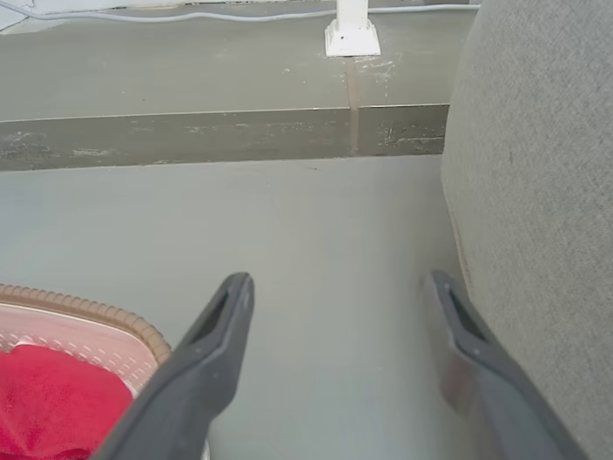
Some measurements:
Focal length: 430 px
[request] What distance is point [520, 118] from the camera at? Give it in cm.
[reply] 20.6 cm from the camera.
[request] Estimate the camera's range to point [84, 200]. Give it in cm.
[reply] Its depth is about 52.3 cm.
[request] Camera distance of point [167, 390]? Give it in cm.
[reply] Its depth is about 7.3 cm.
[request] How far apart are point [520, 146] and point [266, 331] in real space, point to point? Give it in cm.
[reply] I get 27.1 cm.
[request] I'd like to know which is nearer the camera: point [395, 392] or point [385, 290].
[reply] Pretty sure it's point [395, 392].
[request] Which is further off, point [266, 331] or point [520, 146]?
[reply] Point [266, 331] is further away.
